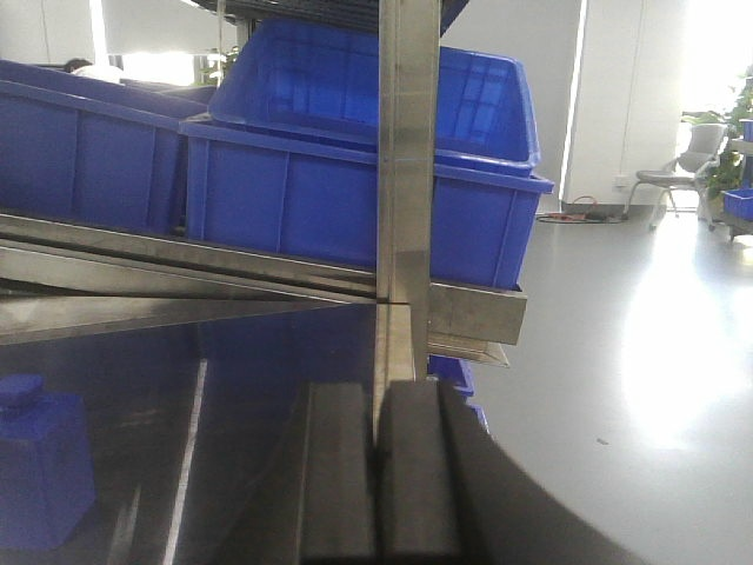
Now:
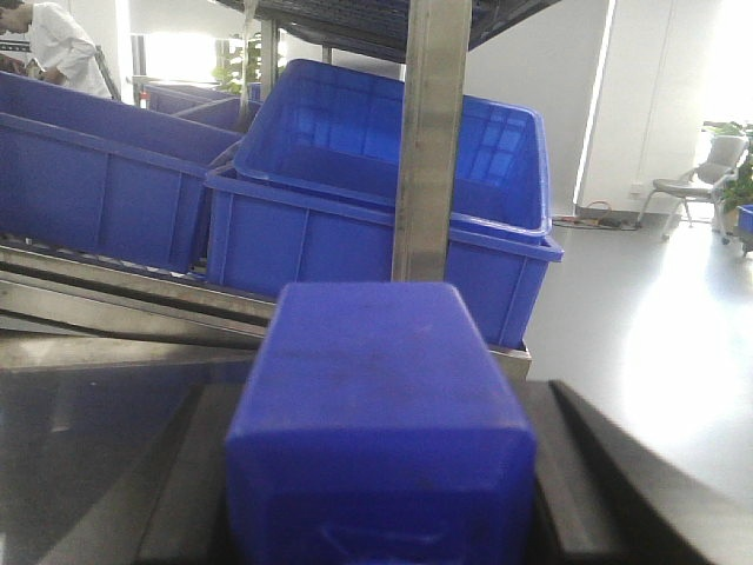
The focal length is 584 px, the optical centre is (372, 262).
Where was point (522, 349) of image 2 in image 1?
[518, 289]
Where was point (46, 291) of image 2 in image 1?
[17, 250]
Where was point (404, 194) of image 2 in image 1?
[385, 122]
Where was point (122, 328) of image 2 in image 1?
[99, 286]
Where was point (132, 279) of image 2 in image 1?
[107, 236]
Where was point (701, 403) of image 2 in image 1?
[701, 377]
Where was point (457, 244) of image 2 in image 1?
[443, 180]
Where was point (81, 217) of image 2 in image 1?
[53, 179]
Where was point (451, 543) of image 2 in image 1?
out of view
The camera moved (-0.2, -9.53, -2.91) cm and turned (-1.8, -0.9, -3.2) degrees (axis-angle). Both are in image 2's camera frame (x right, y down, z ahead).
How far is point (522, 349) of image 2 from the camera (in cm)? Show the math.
Same point in image 1: (518, 289)
Lens distortion: small
Without the rotation = (518, 289) rotated by (1.8, 0.9, 3.2) degrees = (526, 279)
Parallax in y = 279 - 349 = -70 px
Pixels from centre = 279 - 262 = 17 px
Depth = (focal length · move down - pixels from centre · move ahead) / parallax = (584 · (-9.53) - 17 · (-2.91)) / (-70) = (-5565.52 - (-49.47)) / (-70) = -5516.05 / (-70) = 78.8 cm
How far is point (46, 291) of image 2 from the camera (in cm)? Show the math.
Same point in image 1: (17, 250)
Lens distortion: small
Without the rotation = (17, 250) rotated by (1.8, 0.9, 3.2) degrees = (31, 212)
Parallax in y = 212 - 291 = -79 px
Pixels from centre = 212 - 262 = -50 px
Depth = (focal length · move down - pixels from centre · move ahead) / parallax = (584 · (-9.53) - (-50) · (-2.91)) / (-79) = (-5565.52 - 145.5) / (-79) = -5711.02 / (-79) = 72.3 cm
